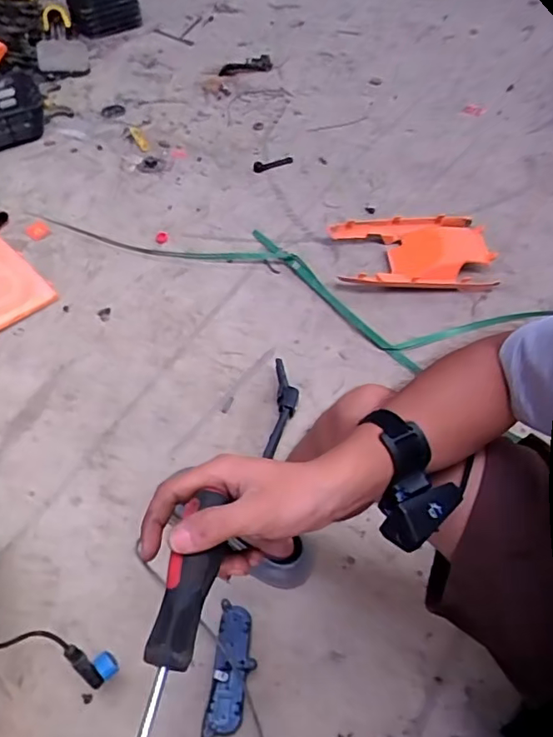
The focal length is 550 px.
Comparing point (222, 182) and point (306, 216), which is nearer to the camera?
point (306, 216)

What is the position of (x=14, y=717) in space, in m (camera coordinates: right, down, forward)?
(-0.352, 0.469, 0.733)

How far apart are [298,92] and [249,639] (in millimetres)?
2039

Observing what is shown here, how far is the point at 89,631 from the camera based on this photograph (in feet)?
2.631

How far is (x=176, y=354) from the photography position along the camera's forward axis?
116.8 centimetres

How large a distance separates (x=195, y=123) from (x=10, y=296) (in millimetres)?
1067

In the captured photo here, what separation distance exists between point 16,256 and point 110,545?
77.1cm

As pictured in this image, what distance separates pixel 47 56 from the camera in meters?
2.345

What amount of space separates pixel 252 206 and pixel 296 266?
0.329 meters

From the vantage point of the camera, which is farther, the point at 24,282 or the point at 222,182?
the point at 222,182

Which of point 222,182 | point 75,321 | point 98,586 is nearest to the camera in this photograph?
point 98,586

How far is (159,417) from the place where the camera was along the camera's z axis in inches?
41.22

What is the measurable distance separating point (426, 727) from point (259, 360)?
0.688 m

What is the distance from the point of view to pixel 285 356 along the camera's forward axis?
1.142 m

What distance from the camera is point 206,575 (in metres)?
0.332

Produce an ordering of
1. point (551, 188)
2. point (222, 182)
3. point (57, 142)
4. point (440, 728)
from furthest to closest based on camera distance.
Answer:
point (57, 142) > point (222, 182) > point (551, 188) > point (440, 728)

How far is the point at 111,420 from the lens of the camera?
106.2 centimetres

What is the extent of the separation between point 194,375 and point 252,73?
1.750 metres

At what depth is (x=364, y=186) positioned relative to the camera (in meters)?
1.602

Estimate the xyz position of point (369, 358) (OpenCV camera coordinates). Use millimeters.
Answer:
(196, -21, 1147)

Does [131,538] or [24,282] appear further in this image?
[24,282]

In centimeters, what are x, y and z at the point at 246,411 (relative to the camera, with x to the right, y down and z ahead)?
(-5.9, 8.4, 106.2)

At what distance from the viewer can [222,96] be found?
2151mm
